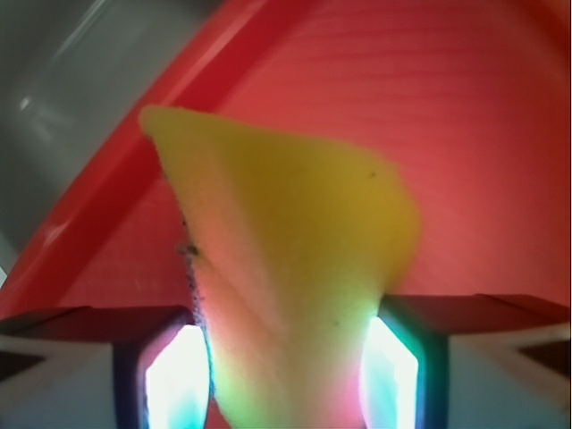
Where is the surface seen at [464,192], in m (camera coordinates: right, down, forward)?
(0.090, -0.012, 0.133)

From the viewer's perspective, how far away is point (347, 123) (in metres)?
0.137

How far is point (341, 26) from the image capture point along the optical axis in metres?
0.136

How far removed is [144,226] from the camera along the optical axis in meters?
0.145

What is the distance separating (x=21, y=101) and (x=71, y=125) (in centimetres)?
4.0

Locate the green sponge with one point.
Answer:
[286, 269]

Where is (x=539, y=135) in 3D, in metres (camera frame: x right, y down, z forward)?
(0.128, -0.040, 0.128)

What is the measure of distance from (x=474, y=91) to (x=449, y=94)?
1.2 cm

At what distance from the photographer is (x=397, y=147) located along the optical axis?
0.135 meters

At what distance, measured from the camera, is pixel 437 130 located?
0.134m

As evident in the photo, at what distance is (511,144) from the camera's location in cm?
13.0

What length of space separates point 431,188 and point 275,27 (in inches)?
4.16

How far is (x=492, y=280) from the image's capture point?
132 millimetres

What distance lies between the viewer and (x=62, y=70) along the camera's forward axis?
0.152m

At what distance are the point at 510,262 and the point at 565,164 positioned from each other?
0.055 meters
